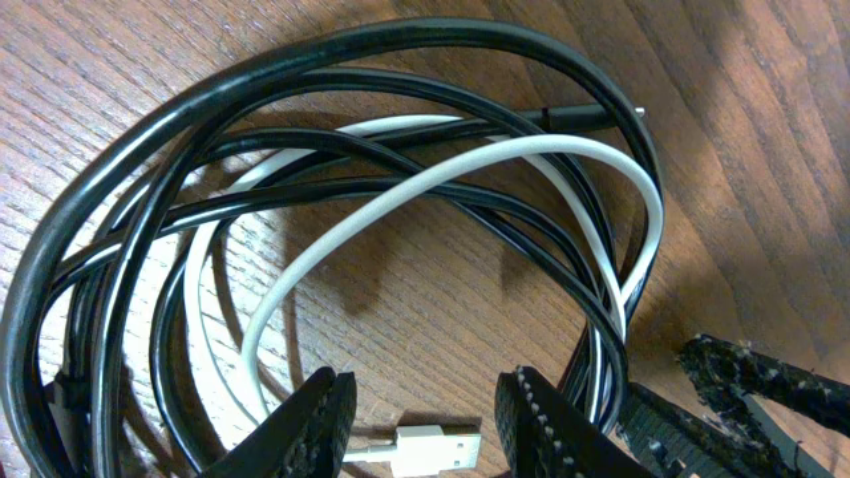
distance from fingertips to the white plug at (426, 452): 4.6 centimeters
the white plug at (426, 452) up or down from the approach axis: down
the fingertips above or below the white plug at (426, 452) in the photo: above
